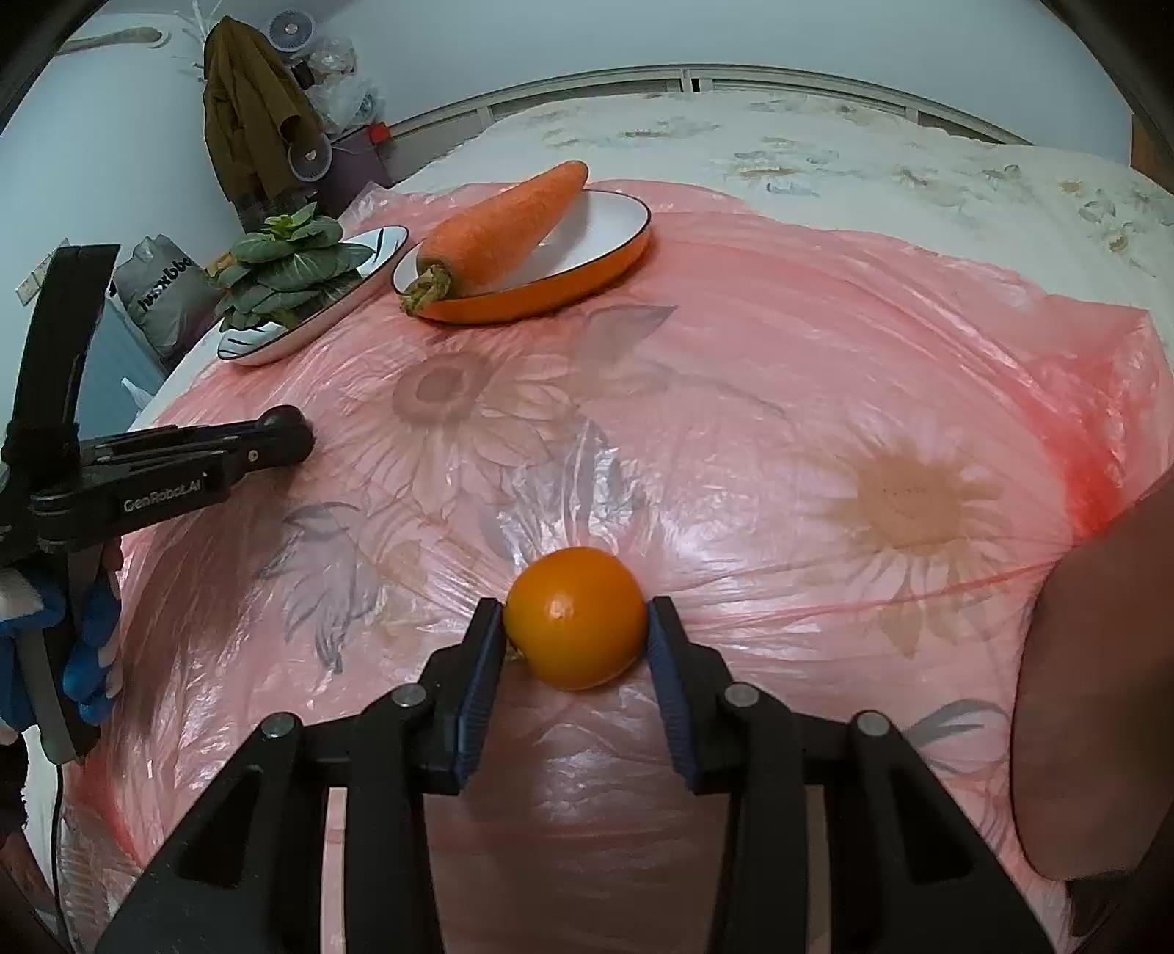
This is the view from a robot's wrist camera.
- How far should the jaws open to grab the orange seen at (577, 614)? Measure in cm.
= 3.2
